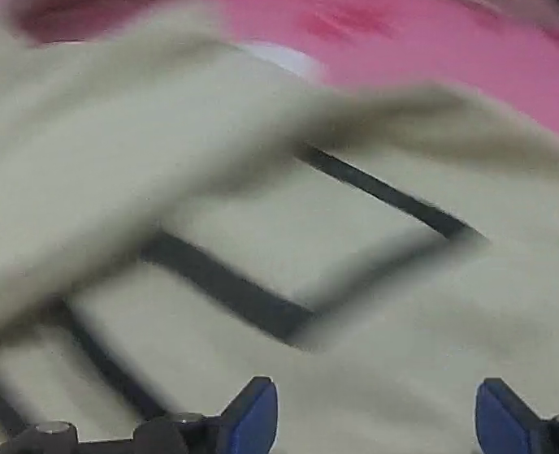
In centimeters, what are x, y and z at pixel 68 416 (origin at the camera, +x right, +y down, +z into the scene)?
(-7.2, 6.1, 18.7)

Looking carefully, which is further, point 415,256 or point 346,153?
point 346,153

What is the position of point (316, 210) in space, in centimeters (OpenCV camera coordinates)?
(1.6, -0.7, 26.0)

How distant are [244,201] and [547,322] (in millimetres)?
136

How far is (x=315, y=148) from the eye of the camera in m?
0.31

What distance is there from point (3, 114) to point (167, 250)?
19.2 centimetres

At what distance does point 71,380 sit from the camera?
0.653ft

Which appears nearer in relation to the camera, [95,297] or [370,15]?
[95,297]

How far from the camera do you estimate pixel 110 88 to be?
35.1cm

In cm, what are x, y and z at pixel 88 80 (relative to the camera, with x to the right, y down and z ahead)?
(-12.0, -9.0, 35.5)

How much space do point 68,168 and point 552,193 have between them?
23.6 cm

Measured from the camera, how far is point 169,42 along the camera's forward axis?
379 mm

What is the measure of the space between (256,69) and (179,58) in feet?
0.21

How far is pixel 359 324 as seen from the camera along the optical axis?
202 millimetres

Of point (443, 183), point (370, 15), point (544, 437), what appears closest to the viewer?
point (544, 437)

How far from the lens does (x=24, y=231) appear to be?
0.848 feet

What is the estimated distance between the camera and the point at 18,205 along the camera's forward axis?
274 mm

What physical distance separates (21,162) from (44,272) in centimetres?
8.8

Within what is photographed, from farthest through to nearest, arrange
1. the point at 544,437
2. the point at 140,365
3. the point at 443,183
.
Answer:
the point at 443,183 → the point at 140,365 → the point at 544,437

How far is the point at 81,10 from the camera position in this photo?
555 millimetres

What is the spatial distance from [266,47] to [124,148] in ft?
0.70

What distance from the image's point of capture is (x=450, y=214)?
0.847 feet

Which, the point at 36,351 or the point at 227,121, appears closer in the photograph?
the point at 36,351
